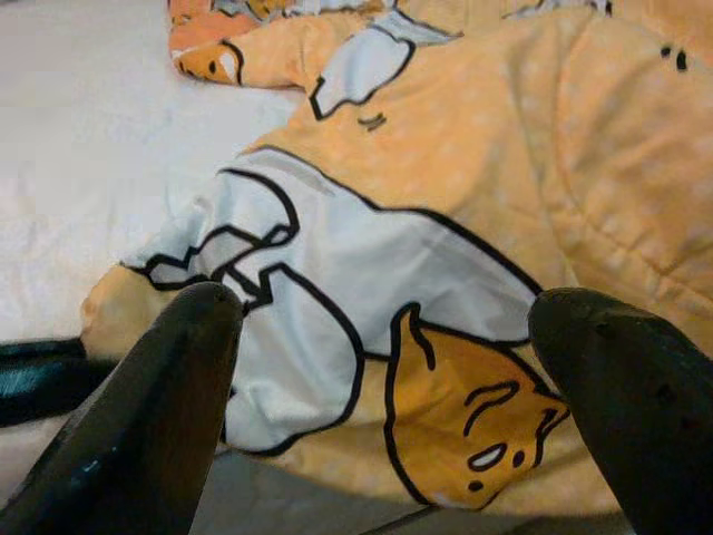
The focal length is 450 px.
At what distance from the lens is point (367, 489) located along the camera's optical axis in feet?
0.934

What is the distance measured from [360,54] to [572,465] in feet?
1.230

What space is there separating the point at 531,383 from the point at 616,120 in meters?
0.176

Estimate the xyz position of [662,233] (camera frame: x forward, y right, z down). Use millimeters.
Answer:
(280, 189, -20)

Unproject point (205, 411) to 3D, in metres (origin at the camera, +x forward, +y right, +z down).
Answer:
(0.078, -0.026, 0.025)

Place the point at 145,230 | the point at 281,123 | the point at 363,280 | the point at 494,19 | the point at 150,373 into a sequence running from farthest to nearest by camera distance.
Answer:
the point at 494,19 → the point at 281,123 → the point at 145,230 → the point at 363,280 → the point at 150,373

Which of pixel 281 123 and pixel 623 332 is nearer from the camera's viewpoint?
pixel 623 332

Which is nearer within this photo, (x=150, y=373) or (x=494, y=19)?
(x=150, y=373)

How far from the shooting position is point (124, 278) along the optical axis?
25.9 centimetres

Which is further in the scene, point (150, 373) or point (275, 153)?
point (275, 153)

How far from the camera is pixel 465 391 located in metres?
0.288

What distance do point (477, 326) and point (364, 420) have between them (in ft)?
0.290

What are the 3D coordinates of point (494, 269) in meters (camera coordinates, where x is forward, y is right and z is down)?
(0.267, 0.081, 0.002)

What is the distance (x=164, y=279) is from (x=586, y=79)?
0.298 metres

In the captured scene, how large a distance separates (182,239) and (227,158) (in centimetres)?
10.5

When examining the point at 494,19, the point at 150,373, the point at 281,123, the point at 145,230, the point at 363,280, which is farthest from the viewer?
the point at 494,19

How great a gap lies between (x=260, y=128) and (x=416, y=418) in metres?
0.276

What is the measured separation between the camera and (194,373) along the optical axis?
0.241 ft

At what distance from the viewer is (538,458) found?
12.42 inches

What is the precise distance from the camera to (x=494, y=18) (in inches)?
19.14

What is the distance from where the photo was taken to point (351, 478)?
276mm

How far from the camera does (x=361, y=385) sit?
27.0 cm

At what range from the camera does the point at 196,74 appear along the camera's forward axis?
516 mm
